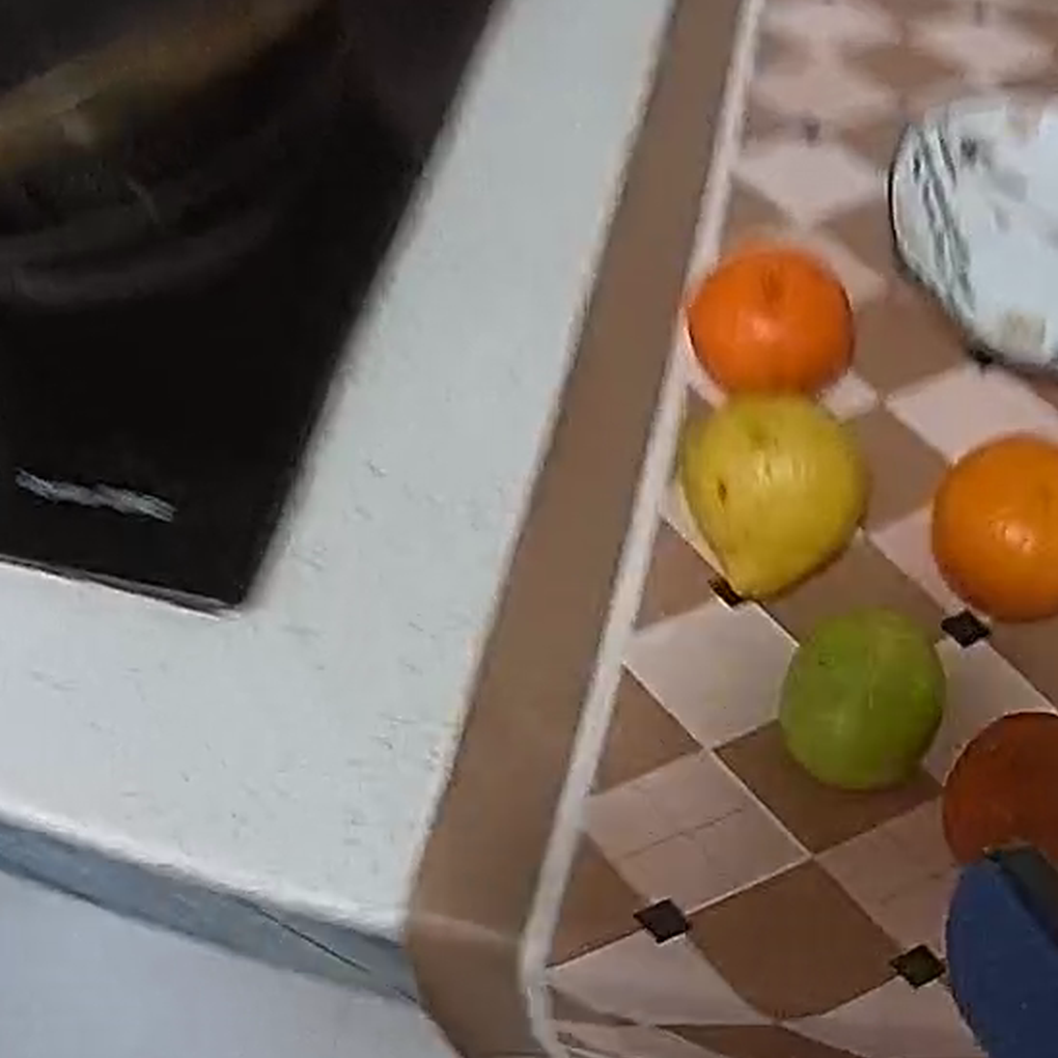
Compare the depth of the yellow fruit seen at (775, 479) and the black stove; which is closer to the camera? Closer: the yellow fruit
How much is the width of the yellow fruit seen at (775, 479)? Use mm. roughly 60 millimetres
Looking at this photo, what's the depth of the green lime seen at (860, 697)? Use mm. The green lime seen at (860, 697) sits about 334 millimetres away.
